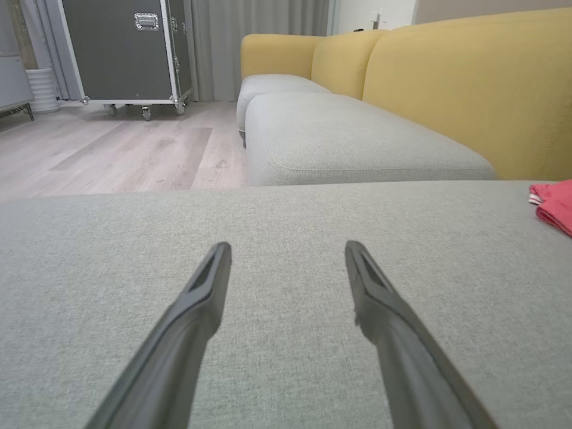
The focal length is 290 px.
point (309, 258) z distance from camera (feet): 0.8
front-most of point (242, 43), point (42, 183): point (42, 183)
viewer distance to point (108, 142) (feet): 6.0
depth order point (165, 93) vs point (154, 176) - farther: point (165, 93)
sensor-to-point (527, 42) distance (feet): 2.1
